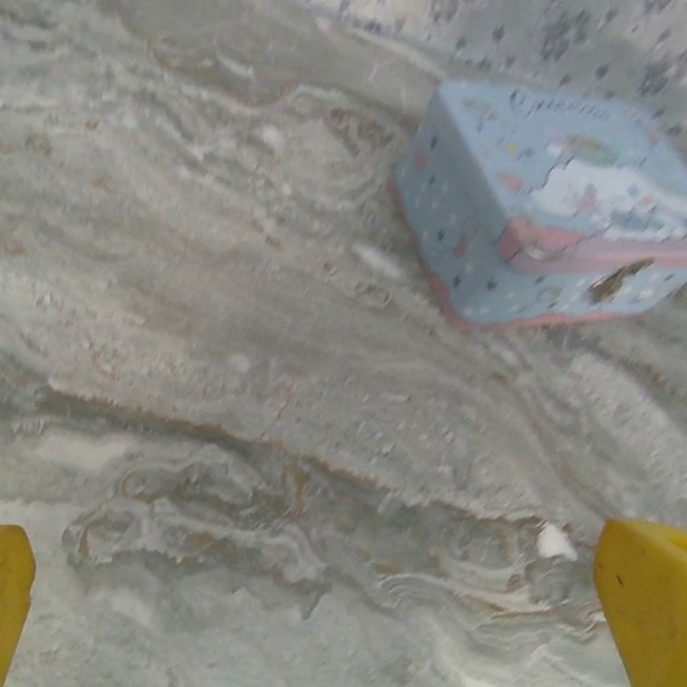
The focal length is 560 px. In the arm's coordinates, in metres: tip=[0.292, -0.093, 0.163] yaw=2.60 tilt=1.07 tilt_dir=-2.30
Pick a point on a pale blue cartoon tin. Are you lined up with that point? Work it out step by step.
Pale blue cartoon tin: at (551, 208)
Where the gripper would land if it went straight down: (185, 646)
Error right in the image ≈ 0.151 m
Error up in the image ≈ 0.198 m
Image right, in the arm's axes = (cos(yaw), sin(yaw)) = (cos(2.60), sin(2.60)) = (-0.857, 0.516)
Image up, in the arm's axes = (-sin(yaw), cos(yaw)) = (-0.516, -0.857)
Move = error right * image right + error up * image up = 0.151 * (-0.857, 0.516) + 0.198 * (-0.516, -0.857) = (-0.232, -0.092) m
Target = tip + move = (0.292, -0.093) + (-0.232, -0.092) = (0.060, -0.185) m
Length of the move = sqrt((-0.232)^2 + (-0.092)^2) = 0.250 m
Lined up (within 0.02 m)? 0.250 >= 0.02, so no
